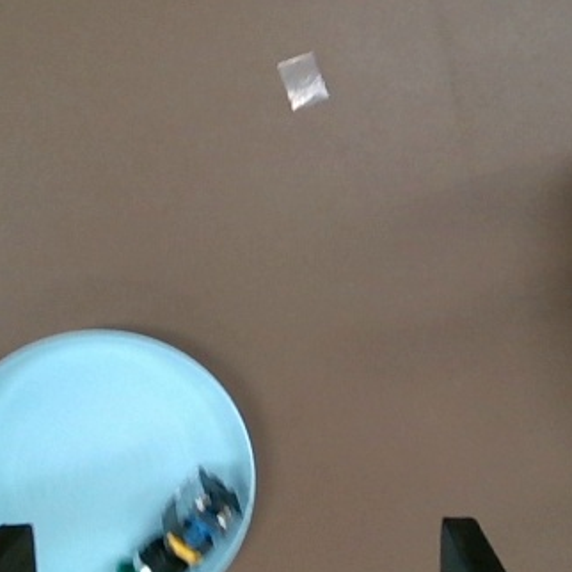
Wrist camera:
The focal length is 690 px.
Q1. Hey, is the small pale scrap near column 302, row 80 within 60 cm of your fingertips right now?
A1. Yep.

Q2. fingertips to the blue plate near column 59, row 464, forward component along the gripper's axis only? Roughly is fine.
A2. Something like 0.25 m.

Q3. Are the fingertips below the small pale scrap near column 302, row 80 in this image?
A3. Yep.

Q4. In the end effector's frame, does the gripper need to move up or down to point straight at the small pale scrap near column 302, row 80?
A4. Shift up.

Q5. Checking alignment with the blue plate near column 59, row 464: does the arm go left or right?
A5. Left, that's it.

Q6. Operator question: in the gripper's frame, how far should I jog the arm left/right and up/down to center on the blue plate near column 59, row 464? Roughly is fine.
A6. You'd move 0.13 m left and 0.08 m down.

